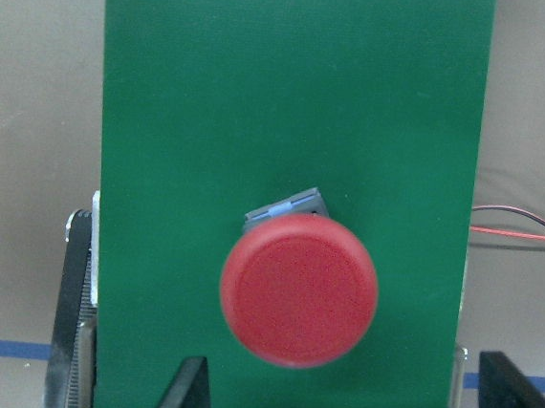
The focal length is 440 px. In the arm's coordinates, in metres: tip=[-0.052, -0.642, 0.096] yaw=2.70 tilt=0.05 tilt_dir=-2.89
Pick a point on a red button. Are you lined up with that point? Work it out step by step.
Red button: at (300, 285)
Going straight down, the gripper lands at: (334, 339)
Error right in the image ≈ -0.014 m
Error up in the image ≈ 0.035 m
Image right, in the arm's axes = (cos(yaw), sin(yaw)) = (cos(2.70), sin(2.70)) = (-0.904, 0.427)
Image up, in the arm's axes = (-sin(yaw), cos(yaw)) = (-0.427, -0.904)
Move = error right × image right + error up × image up = -0.014 × (-0.904, 0.427) + 0.035 × (-0.427, -0.904) = (-0.002, -0.038) m
New position = tip + move = (-0.052, -0.642) + (-0.002, -0.038) = (-0.054, -0.680) m
Length of the move = √((-0.002)² + (-0.038)²) = 0.038 m
Lined up (within 0.02 m)? 0.038 ≥ 0.02, so no
